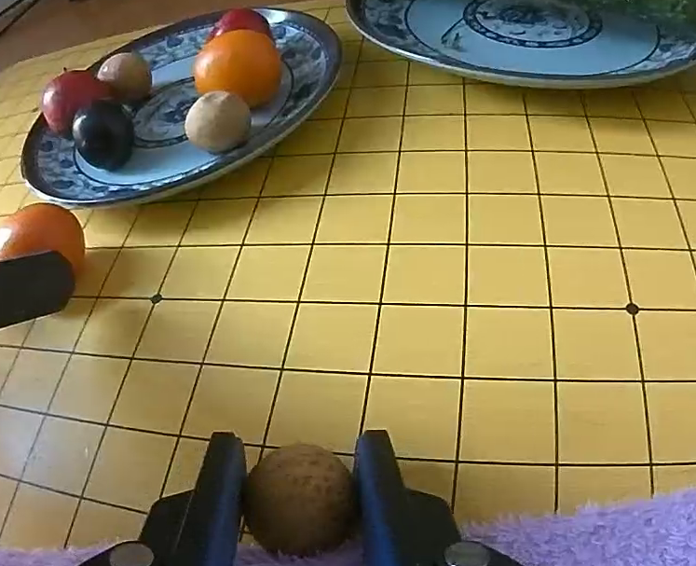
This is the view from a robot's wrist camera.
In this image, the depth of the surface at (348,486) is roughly 0.11 m.
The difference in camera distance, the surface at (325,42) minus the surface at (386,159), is 0.03 m.
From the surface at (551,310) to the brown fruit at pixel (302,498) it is 0.08 m.
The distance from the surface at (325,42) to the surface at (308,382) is 0.15 m.
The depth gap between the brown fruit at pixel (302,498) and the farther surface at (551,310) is 0.04 m.
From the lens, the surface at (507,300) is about 0.15 m away.
